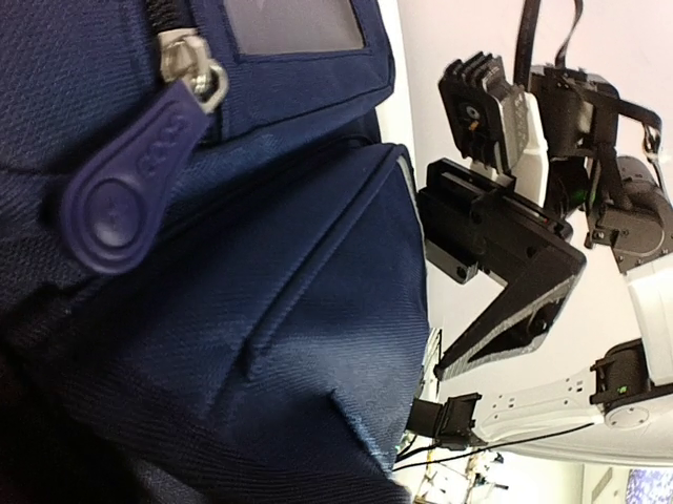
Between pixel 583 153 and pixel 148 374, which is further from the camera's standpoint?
pixel 583 153

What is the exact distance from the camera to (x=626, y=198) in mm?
192

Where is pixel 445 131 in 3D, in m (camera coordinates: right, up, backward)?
(0.184, 0.178, -0.520)

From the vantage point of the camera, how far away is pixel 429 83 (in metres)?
0.497

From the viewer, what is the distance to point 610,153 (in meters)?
0.191

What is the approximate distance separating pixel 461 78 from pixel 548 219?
0.091 meters

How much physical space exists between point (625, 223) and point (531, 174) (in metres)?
0.098

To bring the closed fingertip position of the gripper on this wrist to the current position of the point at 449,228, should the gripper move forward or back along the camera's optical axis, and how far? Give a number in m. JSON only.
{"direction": "forward", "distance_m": 0.131}

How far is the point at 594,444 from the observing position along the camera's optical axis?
56.7 centimetres

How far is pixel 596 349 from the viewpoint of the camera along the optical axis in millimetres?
525

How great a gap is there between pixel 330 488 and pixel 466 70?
0.157 meters

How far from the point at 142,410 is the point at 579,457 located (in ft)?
3.054

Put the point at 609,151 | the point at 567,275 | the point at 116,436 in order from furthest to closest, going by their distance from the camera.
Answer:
the point at 609,151
the point at 567,275
the point at 116,436

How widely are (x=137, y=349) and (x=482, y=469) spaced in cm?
327.3

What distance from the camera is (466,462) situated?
8.129ft

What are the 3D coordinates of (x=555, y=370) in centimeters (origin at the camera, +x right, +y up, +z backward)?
(45.4, -24.8, -58.4)

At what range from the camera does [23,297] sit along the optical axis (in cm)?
3.7

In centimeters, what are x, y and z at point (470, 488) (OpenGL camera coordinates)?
(110.4, -188.0, -217.3)

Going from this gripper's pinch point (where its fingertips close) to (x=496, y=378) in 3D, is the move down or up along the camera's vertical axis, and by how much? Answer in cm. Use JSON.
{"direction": "down", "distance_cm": 22.8}

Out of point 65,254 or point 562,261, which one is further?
point 562,261

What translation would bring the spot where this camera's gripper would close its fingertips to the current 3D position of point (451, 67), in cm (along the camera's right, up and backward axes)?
(5.6, 13.2, -4.8)

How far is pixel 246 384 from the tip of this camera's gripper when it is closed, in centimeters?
5.0

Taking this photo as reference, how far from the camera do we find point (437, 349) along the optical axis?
0.694 metres

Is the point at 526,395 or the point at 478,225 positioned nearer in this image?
the point at 478,225

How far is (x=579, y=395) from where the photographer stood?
33.5 cm

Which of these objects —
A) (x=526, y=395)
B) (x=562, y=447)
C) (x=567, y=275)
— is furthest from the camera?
(x=562, y=447)

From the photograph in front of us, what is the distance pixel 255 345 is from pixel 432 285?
61.4cm
